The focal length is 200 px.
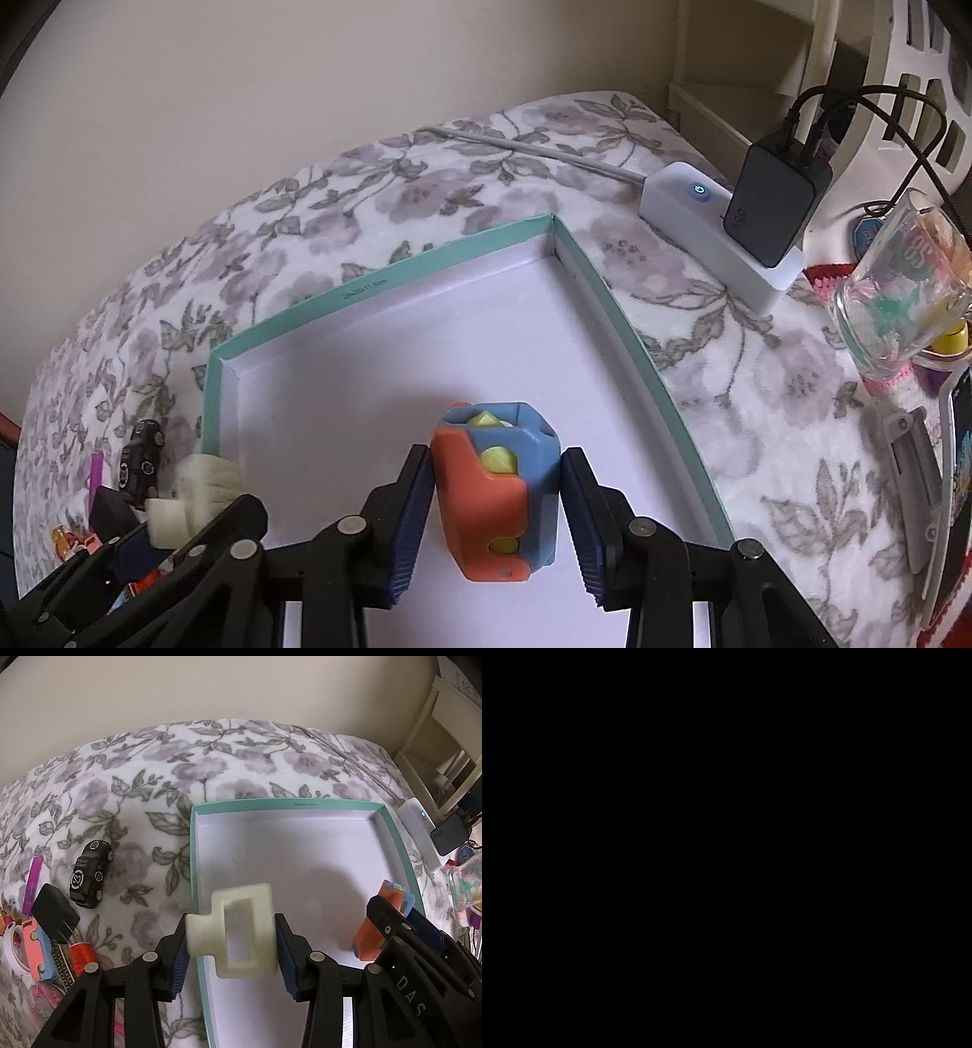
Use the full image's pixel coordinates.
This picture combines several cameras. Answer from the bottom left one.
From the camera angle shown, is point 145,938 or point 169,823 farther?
point 169,823

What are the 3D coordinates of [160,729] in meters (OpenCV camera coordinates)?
(-0.140, -0.224, 0.293)

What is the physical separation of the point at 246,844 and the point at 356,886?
12.0 cm

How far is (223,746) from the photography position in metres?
0.267

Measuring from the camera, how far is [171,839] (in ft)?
0.632

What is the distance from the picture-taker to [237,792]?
0.736 ft

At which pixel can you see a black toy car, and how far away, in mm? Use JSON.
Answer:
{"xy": [89, 875], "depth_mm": 147}

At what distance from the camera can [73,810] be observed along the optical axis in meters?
0.206

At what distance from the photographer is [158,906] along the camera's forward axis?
0.531ft

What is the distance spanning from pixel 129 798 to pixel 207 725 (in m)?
0.194

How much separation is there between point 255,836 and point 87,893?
0.559 feet

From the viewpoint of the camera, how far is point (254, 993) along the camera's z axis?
13.1 cm

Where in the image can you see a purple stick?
[33, 880]

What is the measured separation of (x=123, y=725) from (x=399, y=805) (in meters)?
0.520

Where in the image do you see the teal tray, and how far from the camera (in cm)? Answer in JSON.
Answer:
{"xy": [193, 872], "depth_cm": 15.0}

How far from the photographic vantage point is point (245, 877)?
0.579ft

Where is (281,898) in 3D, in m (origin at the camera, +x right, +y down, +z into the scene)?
(0.035, 0.040, 0.170)

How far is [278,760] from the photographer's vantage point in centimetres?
25.8

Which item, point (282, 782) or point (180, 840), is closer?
point (180, 840)

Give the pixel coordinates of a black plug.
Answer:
(55, 916)

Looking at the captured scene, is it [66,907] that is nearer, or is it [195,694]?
[66,907]
